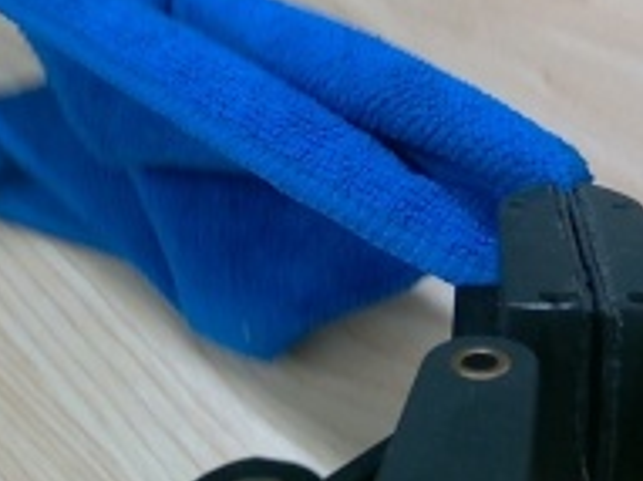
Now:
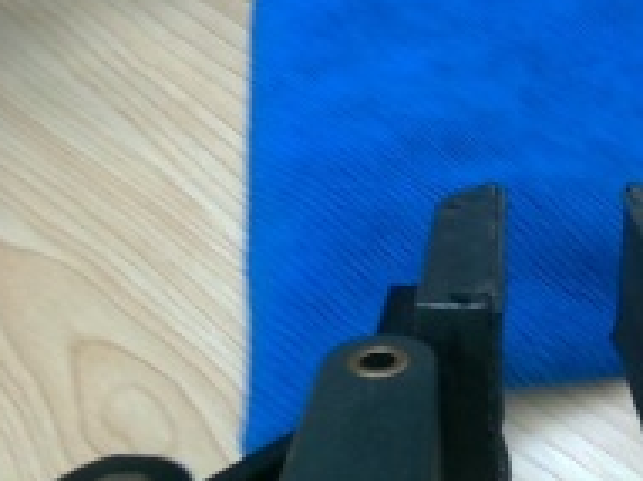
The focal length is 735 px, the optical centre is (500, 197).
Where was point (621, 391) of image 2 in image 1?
out of view
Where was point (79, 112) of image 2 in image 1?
out of view
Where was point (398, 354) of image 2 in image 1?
on the gripper
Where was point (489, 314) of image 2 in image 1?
on the gripper
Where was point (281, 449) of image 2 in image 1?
on the gripper
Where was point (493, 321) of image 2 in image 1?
on the gripper
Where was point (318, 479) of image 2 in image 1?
on the gripper
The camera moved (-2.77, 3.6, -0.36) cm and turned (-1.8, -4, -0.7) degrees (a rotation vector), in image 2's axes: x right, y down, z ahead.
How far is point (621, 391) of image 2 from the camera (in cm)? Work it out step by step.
Same point in image 1: out of view, so can't triangulate
Depth: about 16.5 cm
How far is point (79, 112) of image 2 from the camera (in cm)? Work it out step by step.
Same point in image 1: out of view, so can't triangulate
Depth: about 25.0 cm
